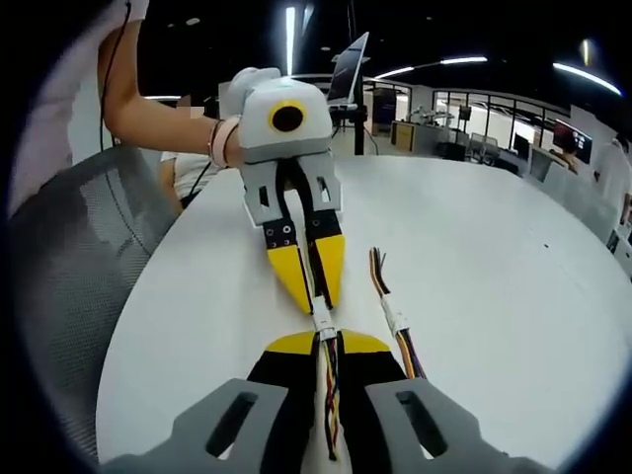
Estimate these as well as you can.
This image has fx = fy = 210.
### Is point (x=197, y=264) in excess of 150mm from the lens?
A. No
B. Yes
B

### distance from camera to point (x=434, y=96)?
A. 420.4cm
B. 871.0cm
A

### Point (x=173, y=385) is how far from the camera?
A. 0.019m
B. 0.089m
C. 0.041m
B

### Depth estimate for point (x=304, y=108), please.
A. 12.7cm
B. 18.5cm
A

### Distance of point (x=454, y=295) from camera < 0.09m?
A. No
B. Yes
A

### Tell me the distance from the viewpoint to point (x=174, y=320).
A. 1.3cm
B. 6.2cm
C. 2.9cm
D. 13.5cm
D

